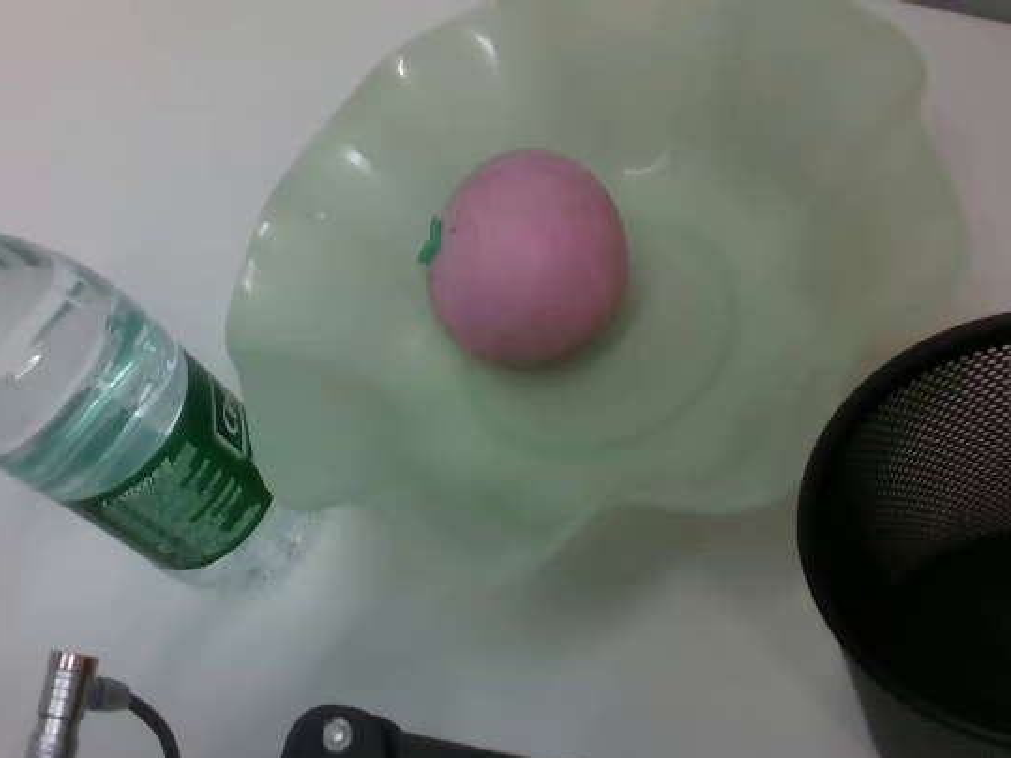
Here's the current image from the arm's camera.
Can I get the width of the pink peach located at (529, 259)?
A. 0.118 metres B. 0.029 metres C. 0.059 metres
C
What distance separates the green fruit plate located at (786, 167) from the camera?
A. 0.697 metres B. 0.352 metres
B
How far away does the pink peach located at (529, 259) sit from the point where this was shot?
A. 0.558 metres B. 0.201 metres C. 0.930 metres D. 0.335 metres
D
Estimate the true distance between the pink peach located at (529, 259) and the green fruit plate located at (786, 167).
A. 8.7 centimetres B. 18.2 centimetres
A
